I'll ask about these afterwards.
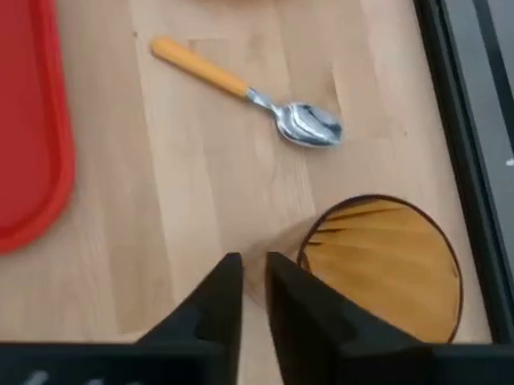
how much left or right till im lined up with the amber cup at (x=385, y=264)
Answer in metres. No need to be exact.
Right: 0.08 meters.
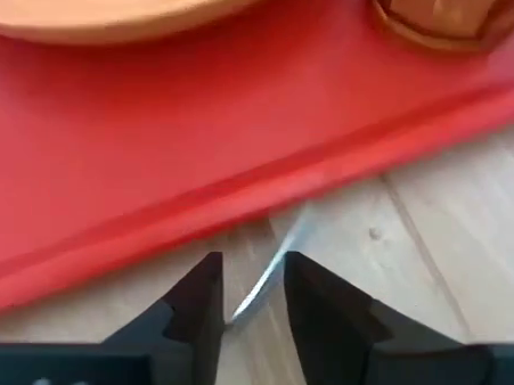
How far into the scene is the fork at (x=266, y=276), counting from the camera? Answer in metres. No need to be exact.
Approximately 0.12 meters.
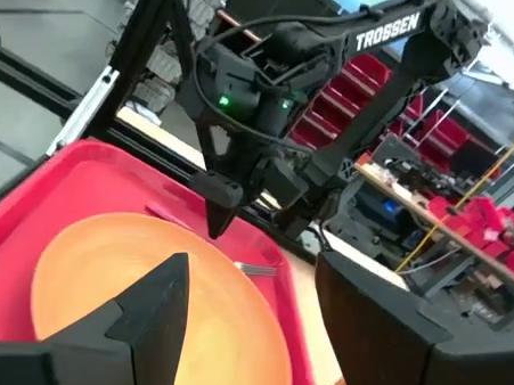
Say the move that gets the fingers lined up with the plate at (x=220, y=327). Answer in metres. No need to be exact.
Left: 0.01 meters, down: 0.20 meters.
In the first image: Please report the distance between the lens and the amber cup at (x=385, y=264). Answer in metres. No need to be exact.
Approximately 0.20 meters.
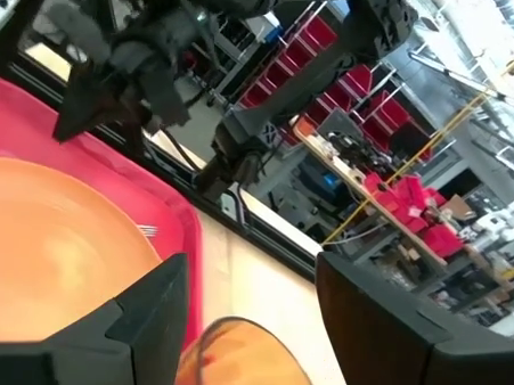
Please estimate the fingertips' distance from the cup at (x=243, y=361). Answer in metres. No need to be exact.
Approximately 0.13 meters.
